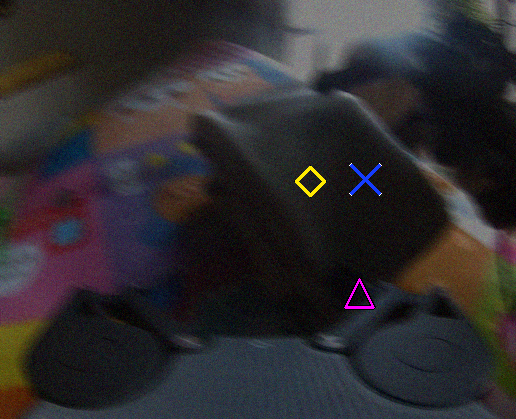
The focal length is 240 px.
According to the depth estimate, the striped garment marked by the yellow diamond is 14.3 centimeters from the camera.
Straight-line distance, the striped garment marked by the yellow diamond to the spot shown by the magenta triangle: 7.2 centimeters.
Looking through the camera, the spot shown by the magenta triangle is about 10.5 centimeters away.
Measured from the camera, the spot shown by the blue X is 14.4 centimeters away.
